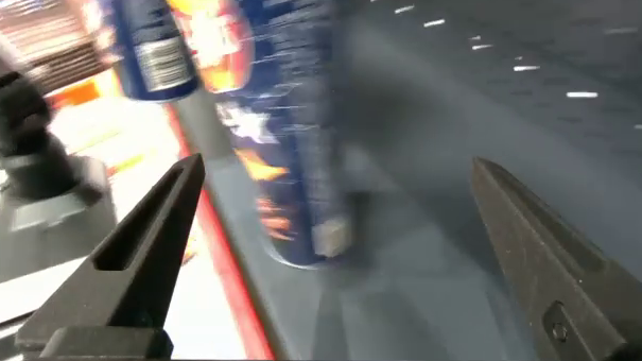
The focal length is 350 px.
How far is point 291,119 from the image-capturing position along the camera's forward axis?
16.6cm

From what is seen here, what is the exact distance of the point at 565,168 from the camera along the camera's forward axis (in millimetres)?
292

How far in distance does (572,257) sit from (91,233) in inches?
20.90

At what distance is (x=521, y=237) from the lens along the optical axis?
95 millimetres

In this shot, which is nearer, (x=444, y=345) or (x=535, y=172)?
(x=444, y=345)

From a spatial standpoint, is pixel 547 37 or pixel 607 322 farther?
pixel 547 37

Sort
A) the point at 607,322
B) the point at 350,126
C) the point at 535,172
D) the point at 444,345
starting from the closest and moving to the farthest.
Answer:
the point at 607,322 → the point at 444,345 → the point at 535,172 → the point at 350,126

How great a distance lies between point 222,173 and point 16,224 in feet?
1.252

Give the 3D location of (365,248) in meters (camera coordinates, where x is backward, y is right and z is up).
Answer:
(-0.257, 0.033, -0.050)

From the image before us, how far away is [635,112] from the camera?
268 millimetres

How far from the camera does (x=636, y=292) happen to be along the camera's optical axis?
0.073m

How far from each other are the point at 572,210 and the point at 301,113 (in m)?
0.230

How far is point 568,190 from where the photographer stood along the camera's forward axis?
0.910 ft

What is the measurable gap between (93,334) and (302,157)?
0.132m

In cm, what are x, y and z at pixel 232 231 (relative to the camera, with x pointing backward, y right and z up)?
(-28.2, -7.2, -4.2)

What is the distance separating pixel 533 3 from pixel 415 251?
0.772ft

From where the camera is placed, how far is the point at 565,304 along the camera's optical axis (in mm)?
78

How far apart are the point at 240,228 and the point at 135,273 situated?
0.211m

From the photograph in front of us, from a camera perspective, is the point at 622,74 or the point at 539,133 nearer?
the point at 622,74

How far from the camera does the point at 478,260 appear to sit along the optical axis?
0.799 feet

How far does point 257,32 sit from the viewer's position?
0.139m

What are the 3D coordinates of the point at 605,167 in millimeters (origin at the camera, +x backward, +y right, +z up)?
(-287, 233, 11)

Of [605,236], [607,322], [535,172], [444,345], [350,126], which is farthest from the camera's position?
[350,126]
